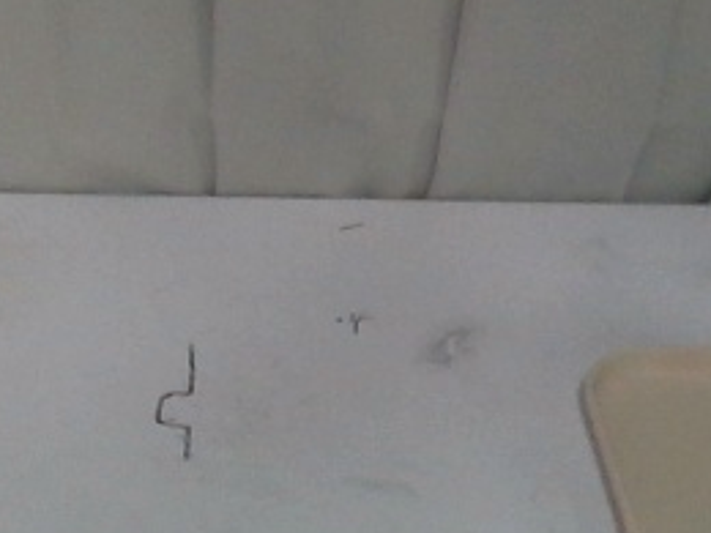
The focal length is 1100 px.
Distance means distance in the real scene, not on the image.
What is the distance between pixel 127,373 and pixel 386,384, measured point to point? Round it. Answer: around 12 centimetres
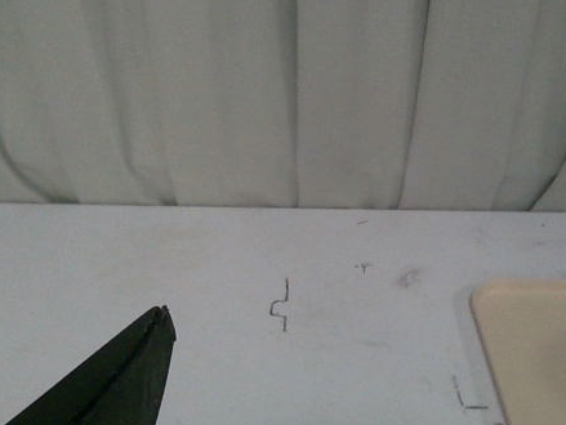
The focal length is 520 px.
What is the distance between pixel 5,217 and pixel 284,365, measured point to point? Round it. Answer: around 40 centimetres
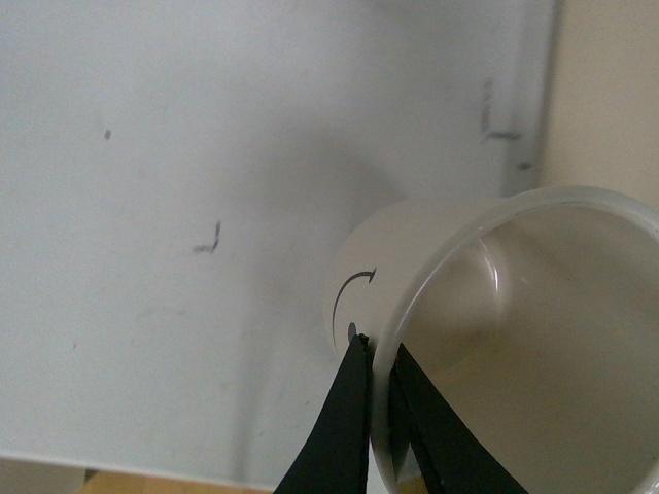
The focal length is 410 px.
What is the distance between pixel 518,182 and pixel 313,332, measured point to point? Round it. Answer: around 13 centimetres
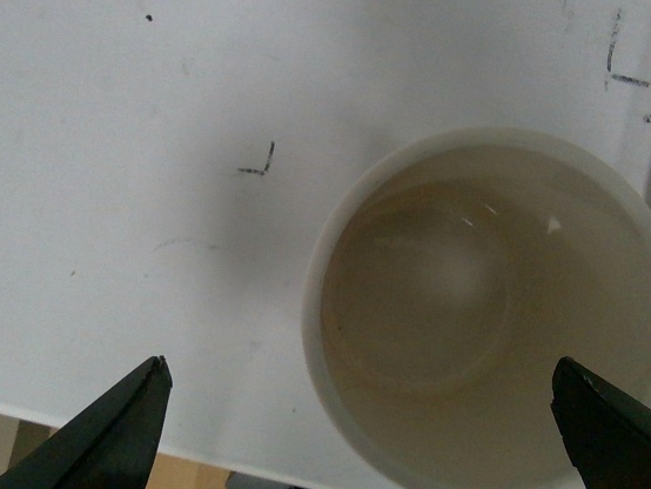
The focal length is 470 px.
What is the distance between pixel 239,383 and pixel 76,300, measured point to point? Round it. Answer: around 7 centimetres
